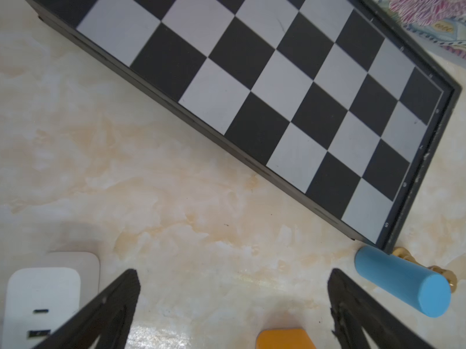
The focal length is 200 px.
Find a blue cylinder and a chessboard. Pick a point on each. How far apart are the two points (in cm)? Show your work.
Blue cylinder: pixel (402, 281), depth: about 14.9 cm
Chessboard: pixel (290, 90), depth: about 14.4 cm
Gap across the image: about 16.0 cm
Depth gap = 14.9 - 14.4 = 0.5 cm
Distance = sqrt(gap across the image^2 + depth gap^2) = sqrt(16.0^2 + 0.5^2) = 16.0 cm
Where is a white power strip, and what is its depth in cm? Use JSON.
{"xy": [45, 293], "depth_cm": 12.2}
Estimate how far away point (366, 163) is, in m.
0.155
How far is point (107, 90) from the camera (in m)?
0.154
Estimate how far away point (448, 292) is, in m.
0.141
